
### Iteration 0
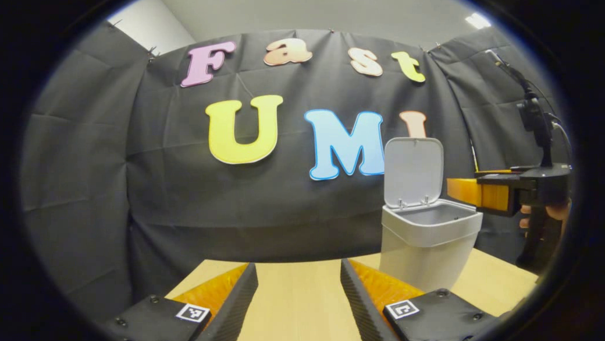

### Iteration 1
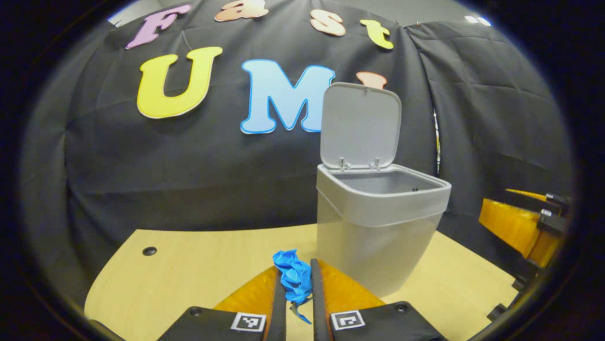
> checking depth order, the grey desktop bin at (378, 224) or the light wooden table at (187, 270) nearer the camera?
the grey desktop bin
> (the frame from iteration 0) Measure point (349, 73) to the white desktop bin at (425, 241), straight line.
0.907 m
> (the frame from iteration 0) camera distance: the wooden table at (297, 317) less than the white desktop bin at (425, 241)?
no
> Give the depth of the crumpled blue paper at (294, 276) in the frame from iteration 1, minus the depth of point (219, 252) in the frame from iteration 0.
-0.584 m
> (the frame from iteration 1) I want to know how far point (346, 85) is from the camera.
0.352 m
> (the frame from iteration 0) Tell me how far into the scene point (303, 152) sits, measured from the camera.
0.754 m
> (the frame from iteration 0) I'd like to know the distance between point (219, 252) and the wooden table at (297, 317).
0.508 m
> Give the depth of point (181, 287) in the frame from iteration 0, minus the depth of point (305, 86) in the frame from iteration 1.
-0.246 m
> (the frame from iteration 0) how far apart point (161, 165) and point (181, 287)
0.617 m
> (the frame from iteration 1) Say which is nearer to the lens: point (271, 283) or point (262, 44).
point (271, 283)
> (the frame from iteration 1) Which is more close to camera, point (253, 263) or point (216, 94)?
point (253, 263)
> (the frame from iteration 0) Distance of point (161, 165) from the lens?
0.693 m
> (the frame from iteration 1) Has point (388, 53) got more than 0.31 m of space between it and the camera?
yes
